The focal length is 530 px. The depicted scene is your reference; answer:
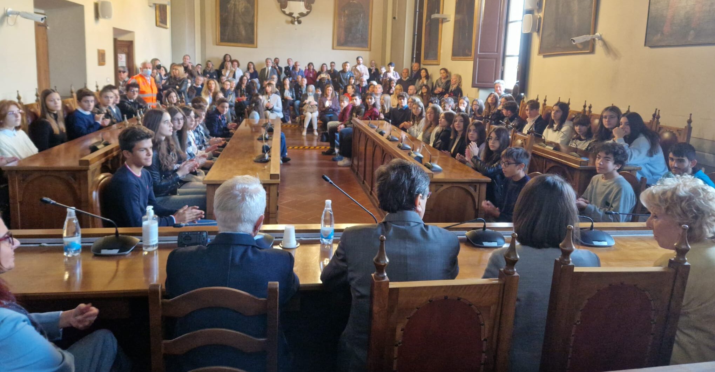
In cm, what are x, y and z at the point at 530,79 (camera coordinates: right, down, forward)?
(290, -178, 886)

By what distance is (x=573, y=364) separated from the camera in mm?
1548

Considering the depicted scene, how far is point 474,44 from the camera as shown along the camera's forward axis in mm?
11055

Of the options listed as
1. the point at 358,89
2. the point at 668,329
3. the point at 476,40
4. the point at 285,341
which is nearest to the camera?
the point at 668,329

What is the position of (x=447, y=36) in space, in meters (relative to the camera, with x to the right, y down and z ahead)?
(2.17, -3.60, 12.74)

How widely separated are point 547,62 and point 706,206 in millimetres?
7004

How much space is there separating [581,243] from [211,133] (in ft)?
20.3

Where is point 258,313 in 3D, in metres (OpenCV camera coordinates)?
(-0.28, 0.36, 1.48)

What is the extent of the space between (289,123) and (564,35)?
7345mm

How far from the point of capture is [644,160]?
518 cm

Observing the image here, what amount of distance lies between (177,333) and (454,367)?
86 cm

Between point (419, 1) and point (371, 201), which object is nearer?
point (371, 201)

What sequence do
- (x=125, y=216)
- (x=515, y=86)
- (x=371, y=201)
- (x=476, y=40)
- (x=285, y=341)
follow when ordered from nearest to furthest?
(x=285, y=341), (x=125, y=216), (x=371, y=201), (x=515, y=86), (x=476, y=40)

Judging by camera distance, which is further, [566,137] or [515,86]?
[515,86]

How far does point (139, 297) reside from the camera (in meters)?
2.14

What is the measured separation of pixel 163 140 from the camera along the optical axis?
13.5 ft

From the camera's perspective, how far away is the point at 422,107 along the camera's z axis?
7.27m

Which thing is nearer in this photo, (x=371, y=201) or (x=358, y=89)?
(x=371, y=201)

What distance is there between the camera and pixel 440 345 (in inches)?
56.6

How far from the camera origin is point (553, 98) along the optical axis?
800cm

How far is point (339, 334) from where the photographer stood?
2.40 meters

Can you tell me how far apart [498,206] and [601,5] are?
166 inches

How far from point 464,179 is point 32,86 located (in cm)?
570
